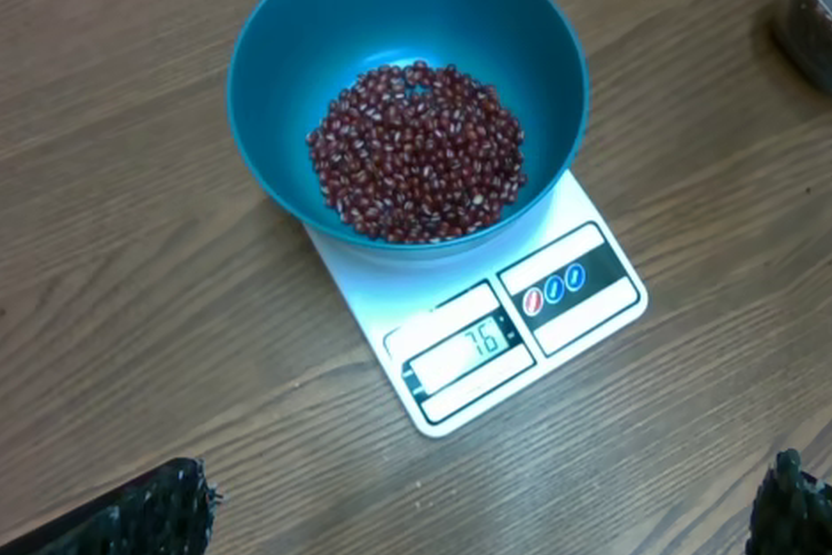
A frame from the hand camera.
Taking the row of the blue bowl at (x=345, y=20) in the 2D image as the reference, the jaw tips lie below it.
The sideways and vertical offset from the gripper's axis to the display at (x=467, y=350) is 1 cm left and 10 cm down.
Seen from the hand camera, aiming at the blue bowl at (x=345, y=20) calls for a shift up.
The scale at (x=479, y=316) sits 23 cm from the gripper's fingertips.
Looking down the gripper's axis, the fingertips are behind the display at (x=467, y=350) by 20 cm.
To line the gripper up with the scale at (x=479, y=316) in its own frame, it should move 1 cm left and 8 cm down.
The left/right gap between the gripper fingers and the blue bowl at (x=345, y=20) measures 8 cm left.
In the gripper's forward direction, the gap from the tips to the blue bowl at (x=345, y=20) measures 27 cm.
